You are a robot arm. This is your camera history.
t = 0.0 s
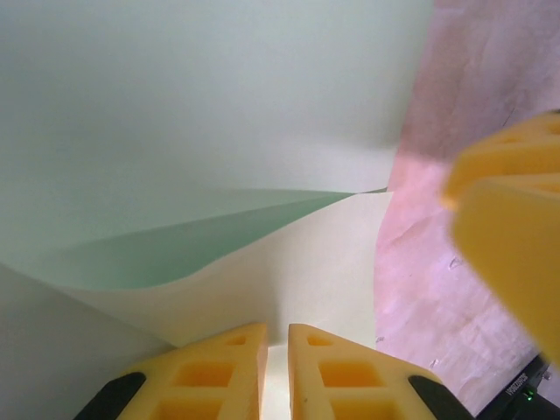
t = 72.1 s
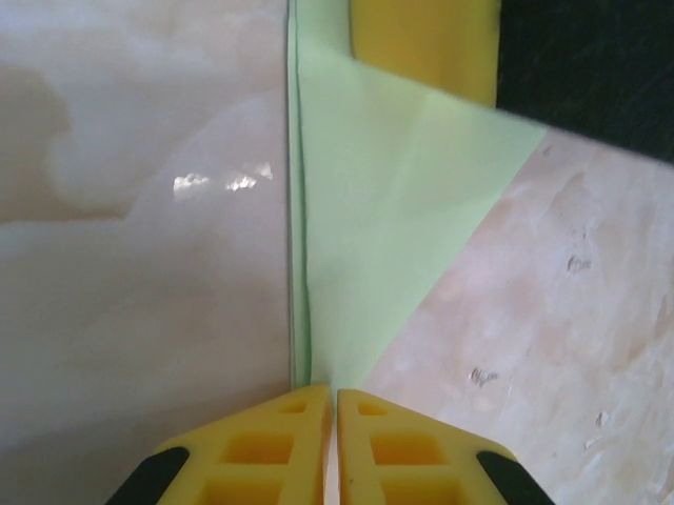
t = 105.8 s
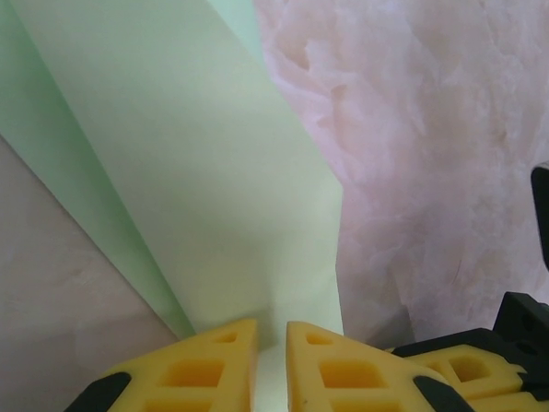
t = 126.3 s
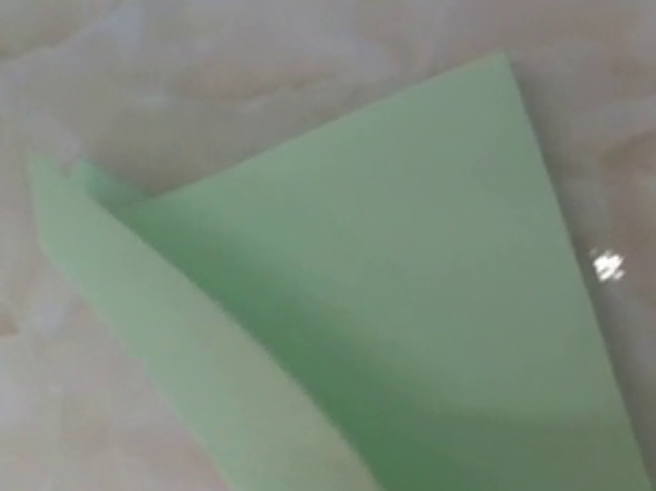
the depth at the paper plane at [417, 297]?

Around 11.6 centimeters.

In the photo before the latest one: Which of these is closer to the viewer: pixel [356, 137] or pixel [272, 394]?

Pixel [272, 394].

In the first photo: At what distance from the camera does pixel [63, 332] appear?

Around 6.2 centimeters.

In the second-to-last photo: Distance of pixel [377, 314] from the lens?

Around 14.2 centimeters.

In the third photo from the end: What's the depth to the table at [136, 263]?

Around 7.2 centimeters.

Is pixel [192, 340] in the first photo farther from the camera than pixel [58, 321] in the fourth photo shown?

No.

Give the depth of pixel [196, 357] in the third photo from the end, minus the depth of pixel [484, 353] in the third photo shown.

-2.7 centimeters.

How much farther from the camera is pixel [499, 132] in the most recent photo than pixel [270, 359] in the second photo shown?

2.4 centimeters.

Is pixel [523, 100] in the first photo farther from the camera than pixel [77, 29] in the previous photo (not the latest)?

Yes.

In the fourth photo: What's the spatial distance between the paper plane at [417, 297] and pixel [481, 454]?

Around 2.3 centimeters.

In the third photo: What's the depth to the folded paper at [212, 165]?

Around 9.1 centimeters.

